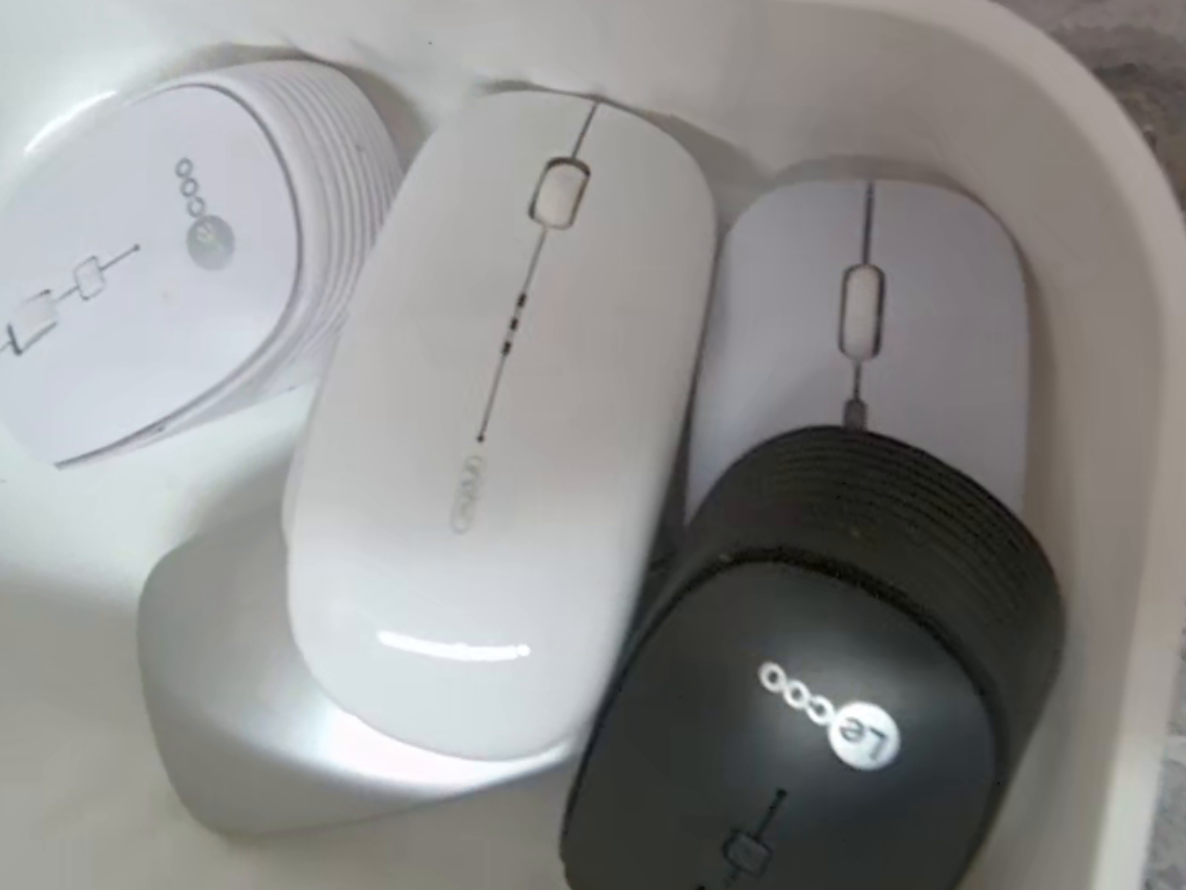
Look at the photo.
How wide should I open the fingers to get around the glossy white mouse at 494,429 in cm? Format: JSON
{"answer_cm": 5.8}
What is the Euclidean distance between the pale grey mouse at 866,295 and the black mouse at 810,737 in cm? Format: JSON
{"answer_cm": 7.2}
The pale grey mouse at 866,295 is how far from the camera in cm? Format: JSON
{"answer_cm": 19.3}
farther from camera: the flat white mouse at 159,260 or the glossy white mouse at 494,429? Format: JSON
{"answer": "flat white mouse"}
